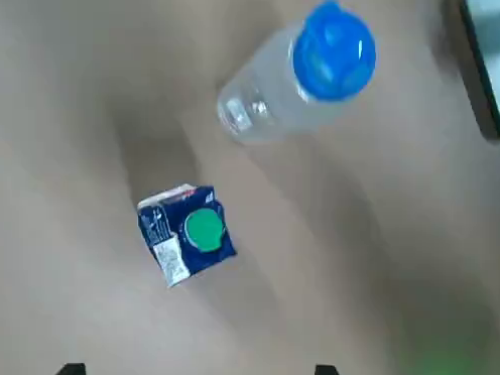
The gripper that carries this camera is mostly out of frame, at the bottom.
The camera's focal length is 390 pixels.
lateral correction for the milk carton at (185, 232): left
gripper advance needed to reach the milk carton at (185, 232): 7.3 inches
